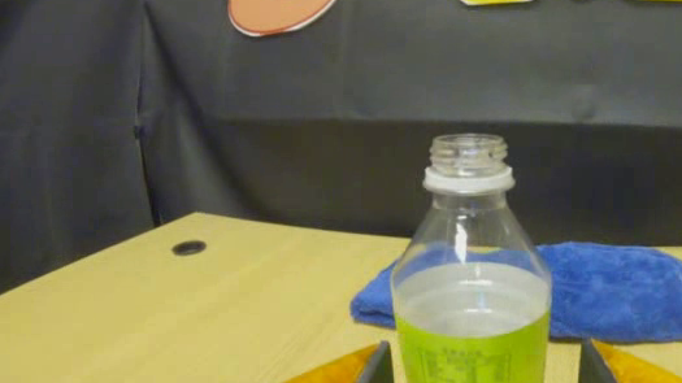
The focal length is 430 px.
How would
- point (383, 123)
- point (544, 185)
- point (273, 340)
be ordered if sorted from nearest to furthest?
point (273, 340), point (544, 185), point (383, 123)

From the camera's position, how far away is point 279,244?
1.960ft

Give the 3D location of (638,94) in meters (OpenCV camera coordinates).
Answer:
(0.318, -0.123, 0.356)

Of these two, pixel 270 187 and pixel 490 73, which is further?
pixel 270 187

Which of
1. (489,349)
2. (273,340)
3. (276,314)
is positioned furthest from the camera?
(276,314)

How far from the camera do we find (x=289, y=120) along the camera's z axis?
66.5 centimetres

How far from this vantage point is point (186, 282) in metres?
0.489

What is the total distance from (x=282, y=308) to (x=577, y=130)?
15.44 inches

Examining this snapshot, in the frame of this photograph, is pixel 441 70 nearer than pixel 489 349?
No

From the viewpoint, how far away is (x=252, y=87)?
27.75 inches

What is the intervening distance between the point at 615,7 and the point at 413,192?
1.249ft

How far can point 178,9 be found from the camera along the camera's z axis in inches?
32.38

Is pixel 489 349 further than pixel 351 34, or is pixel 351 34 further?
pixel 351 34

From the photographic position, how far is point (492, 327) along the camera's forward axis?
120mm

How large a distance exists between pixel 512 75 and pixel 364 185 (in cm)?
27.7

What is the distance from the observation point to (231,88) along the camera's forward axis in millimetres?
738

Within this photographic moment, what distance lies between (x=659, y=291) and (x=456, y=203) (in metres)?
0.293

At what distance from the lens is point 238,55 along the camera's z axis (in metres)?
0.718

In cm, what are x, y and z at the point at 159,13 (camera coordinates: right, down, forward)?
(-49.6, -45.9, 87.2)

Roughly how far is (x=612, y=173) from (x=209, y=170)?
73.0cm

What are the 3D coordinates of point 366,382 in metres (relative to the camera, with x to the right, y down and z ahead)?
(0.003, 0.072, 0.126)

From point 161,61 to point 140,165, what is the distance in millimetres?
272

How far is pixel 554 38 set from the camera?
404 mm
